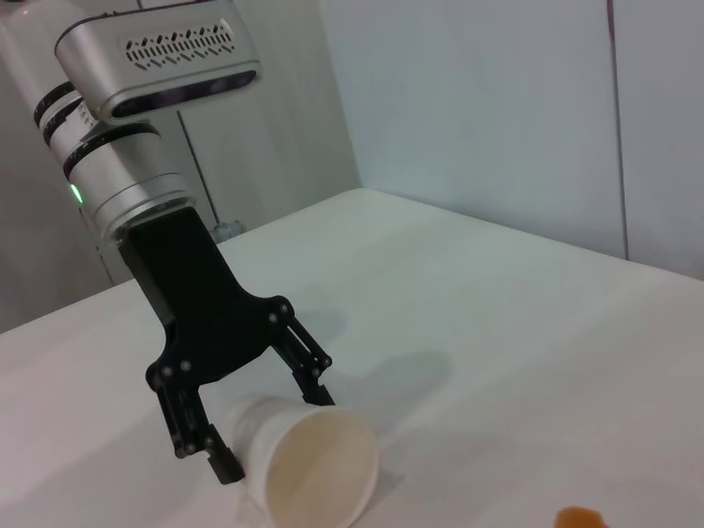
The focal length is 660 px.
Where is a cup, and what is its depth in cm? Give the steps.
Pixel: (309, 457)
Edges: (241, 462), (378, 462)
Apparent size = 378 - 241 = 137 px
True size ≈ 7.9 cm
Distance from the camera = focal length × true size / apparent size = 660 × 7.9 / 137 = 38.1 cm
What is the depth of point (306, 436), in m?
0.357
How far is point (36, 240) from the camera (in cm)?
218.3
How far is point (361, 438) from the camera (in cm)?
37.8
